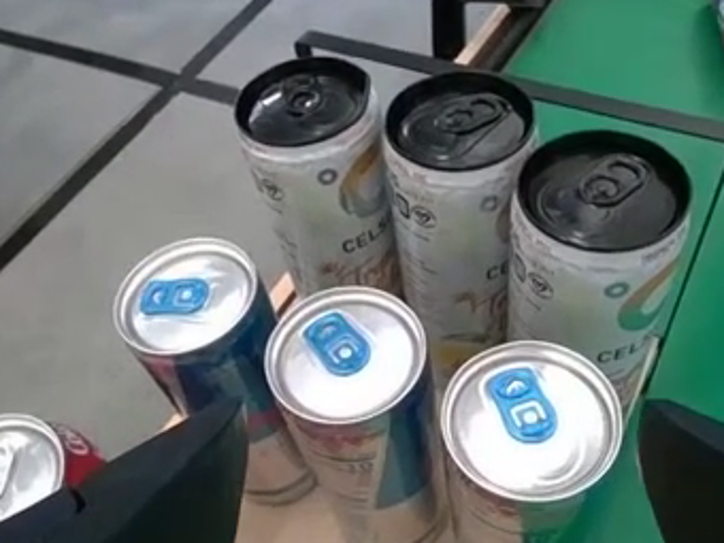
Carrying the red Coca-Cola can located at [15, 446] to the slim blue can located at [190, 305] means a horizontal move to the right in the frame.
In image terms, the vertical direction the slim blue can located at [190, 305] must move to reach the red Coca-Cola can located at [15, 446] is down.
